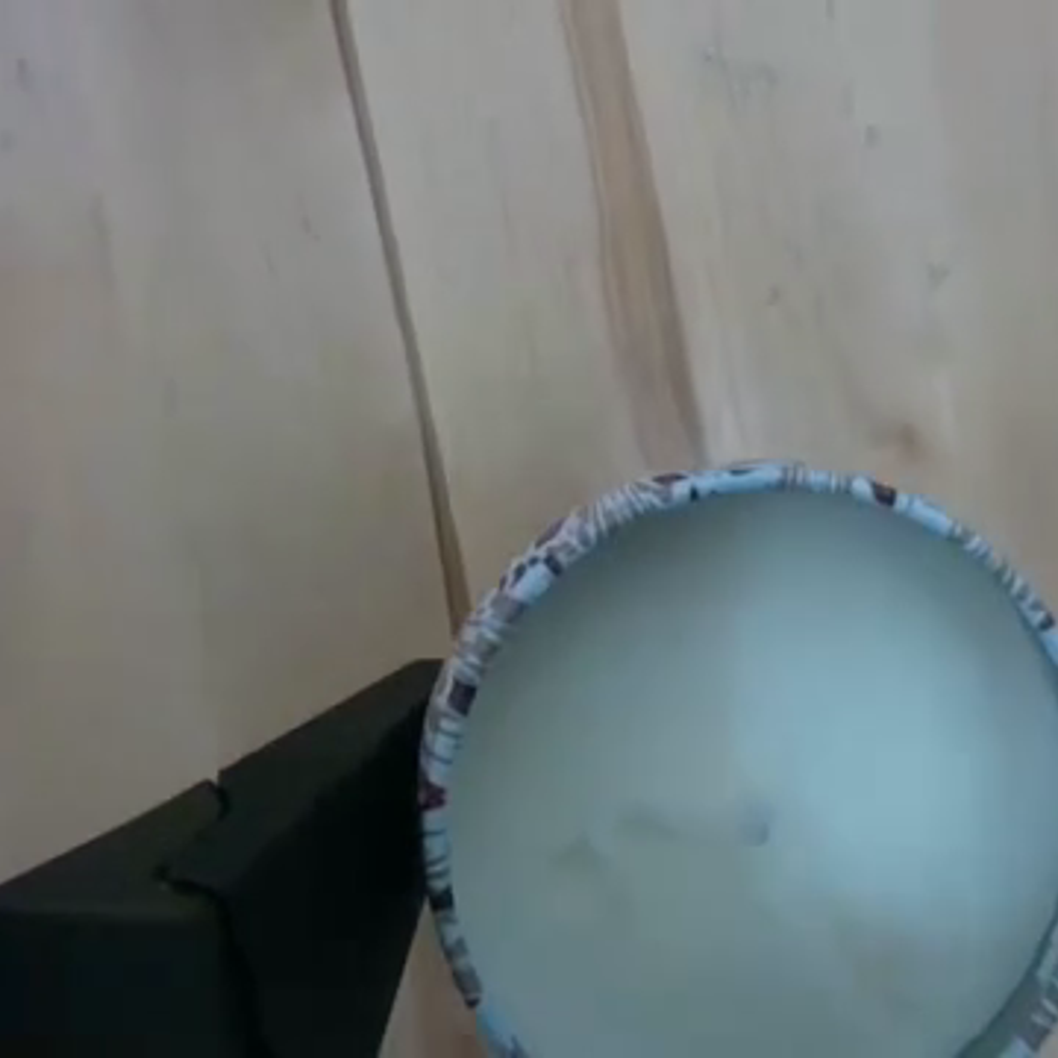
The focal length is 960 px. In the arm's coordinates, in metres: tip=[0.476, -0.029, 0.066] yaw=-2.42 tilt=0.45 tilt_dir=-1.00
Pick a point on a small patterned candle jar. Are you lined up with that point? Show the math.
Small patterned candle jar: pixel (762, 780)
Spot straight below the gripper: (736, 704)
Gap right in the picture ≈ -0.002 m
Gap up in the picture ≈ -0.005 m
Picture right, in the arm's axes = (cos(yaw), sin(yaw)) = (cos(-2.42), sin(-2.42)) = (-0.751, -0.661)
Picture up, in the arm's axes = (-sin(yaw), cos(yaw)) = (0.661, -0.751)
Move = gap right × picture right + gap up × picture up = -0.002 × (-0.751, -0.661) + (-0.005) × (0.661, -0.751) = (-0.002, 0.005) m
New position = tip + move = (0.476, -0.029) + (-0.002, 0.005) = (0.474, -0.024) m
Length of the move = √((-0.002)² + 0.005²) = 0.005 m
Lined up (within 0.02 m)? 0.005 < 0.02, so yes
